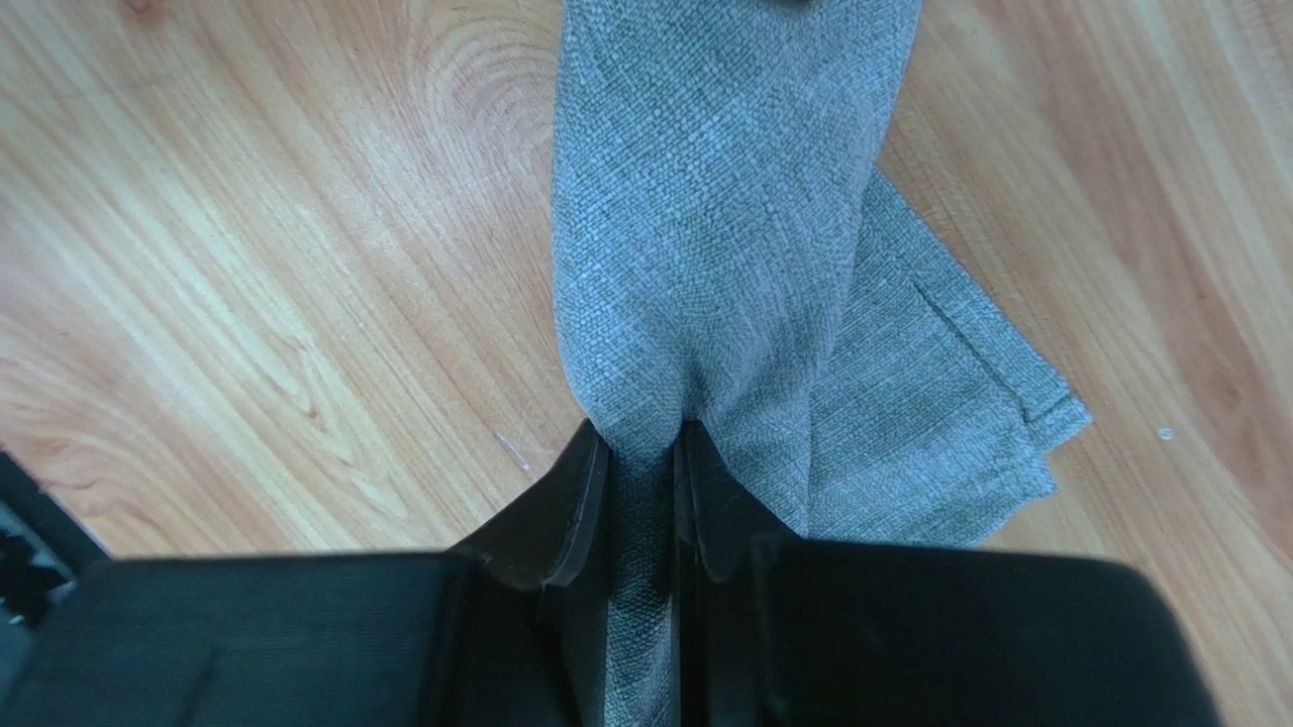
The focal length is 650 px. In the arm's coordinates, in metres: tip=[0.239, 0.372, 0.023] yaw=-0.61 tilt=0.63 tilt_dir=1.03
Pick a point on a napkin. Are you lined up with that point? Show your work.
Napkin: pixel (714, 228)
Spot straight below the gripper: (638, 421)
Offset right in the picture ≈ 0.016 m
Offset up in the picture ≈ 0.047 m
Picture right, in the arm's axes = (cos(yaw), sin(yaw)) = (cos(-0.61), sin(-0.61)) = (0.820, -0.573)
Picture up, in the arm's axes = (-sin(yaw), cos(yaw)) = (0.573, 0.820)
Move = offset right × picture right + offset up × picture up = 0.016 × (0.820, -0.573) + 0.047 × (0.573, 0.820) = (0.040, 0.029) m
Target = tip + move = (0.239, 0.372) + (0.040, 0.029) = (0.279, 0.401) m
Distance to move = √(0.040² + 0.029²) = 0.049 m
Lined up (within 0.02 m)? 0.049 ≥ 0.02, so no
